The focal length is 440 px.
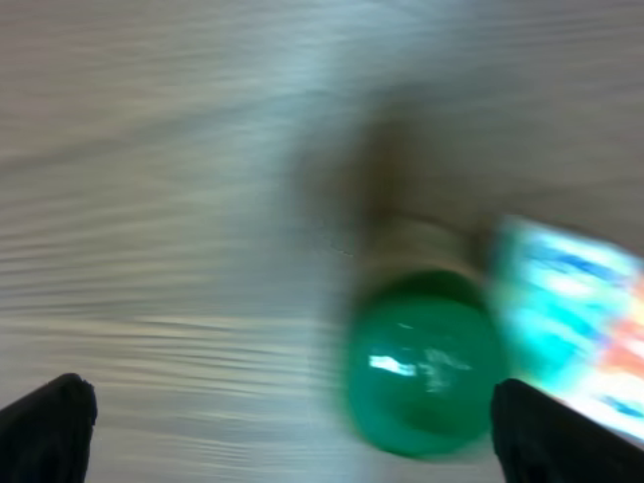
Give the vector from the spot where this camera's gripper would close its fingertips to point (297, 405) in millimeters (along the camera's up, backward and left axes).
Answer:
(-65, -168, 11)

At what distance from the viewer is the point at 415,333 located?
0.477ft

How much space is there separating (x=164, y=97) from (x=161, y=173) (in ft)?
0.128

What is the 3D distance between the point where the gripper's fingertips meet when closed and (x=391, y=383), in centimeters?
6.3

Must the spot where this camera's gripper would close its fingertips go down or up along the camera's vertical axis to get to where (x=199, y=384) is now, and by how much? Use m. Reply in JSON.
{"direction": "down", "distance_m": 0.055}

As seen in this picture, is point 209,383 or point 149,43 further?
point 209,383

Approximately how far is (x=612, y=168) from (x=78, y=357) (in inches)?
12.47

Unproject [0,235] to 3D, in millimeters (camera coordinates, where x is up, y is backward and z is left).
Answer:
(4, -254, 196)

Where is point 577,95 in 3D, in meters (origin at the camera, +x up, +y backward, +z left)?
(0.061, -0.186, -0.107)

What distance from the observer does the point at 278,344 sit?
25.0 centimetres

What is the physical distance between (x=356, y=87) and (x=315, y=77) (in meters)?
0.019

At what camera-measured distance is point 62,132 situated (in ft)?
0.741

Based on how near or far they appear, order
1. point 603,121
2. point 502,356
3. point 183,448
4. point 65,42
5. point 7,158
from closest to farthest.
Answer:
1. point 502,356
2. point 603,121
3. point 65,42
4. point 7,158
5. point 183,448

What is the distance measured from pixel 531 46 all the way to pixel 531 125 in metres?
0.032

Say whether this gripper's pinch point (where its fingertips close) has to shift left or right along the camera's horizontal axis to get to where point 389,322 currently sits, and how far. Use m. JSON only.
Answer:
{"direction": "right", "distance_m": 0.027}

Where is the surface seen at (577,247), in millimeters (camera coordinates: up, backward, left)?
(-3, -204, -117)

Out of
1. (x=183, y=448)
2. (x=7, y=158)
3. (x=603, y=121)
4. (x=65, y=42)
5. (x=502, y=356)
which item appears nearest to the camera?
(x=502, y=356)

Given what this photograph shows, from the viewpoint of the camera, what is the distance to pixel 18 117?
227mm

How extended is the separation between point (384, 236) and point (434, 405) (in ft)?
0.299

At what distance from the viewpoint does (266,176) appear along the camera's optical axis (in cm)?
21.8

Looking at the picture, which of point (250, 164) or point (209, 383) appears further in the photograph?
point (209, 383)

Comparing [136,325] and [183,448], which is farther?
[183,448]

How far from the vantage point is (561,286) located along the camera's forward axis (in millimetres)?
207

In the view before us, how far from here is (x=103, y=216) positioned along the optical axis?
0.239 metres

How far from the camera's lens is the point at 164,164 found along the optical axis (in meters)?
0.223

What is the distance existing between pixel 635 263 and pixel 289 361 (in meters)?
0.180

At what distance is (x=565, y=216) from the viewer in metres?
0.203
